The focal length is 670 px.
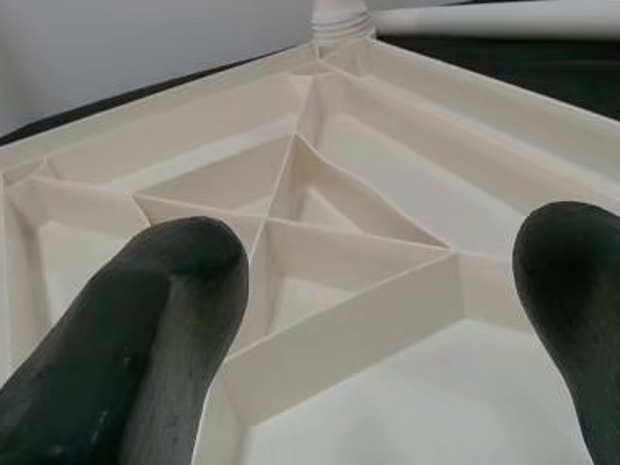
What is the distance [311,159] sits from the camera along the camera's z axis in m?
0.386

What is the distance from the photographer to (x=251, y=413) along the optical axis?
24.6 cm

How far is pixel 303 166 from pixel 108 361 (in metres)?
0.329

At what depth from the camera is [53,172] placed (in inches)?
17.70

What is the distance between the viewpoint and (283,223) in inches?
12.18

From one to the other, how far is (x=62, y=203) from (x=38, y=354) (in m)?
0.356

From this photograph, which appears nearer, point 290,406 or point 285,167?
point 290,406

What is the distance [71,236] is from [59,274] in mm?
36

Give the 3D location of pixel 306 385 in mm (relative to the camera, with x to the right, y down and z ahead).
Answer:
(-1, 57, 253)

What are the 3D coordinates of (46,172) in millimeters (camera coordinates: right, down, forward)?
(-175, -40, 444)

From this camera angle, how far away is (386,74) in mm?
493

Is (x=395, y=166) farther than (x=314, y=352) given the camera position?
Yes

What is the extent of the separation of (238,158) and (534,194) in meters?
0.172

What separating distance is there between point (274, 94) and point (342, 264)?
22.6 cm

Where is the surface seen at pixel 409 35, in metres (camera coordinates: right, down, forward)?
(0.093, -0.182, 0.599)

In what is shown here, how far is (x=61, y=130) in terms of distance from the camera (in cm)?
48.4

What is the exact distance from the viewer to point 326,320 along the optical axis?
0.841 ft

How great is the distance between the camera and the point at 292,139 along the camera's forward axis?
0.395 metres

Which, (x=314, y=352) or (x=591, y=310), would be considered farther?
(x=314, y=352)

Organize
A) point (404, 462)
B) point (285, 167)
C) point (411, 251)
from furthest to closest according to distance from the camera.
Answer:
point (285, 167) → point (411, 251) → point (404, 462)

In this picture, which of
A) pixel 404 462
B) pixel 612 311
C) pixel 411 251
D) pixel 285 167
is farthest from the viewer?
pixel 285 167

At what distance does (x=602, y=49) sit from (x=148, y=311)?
0.488 m

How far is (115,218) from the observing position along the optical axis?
376mm
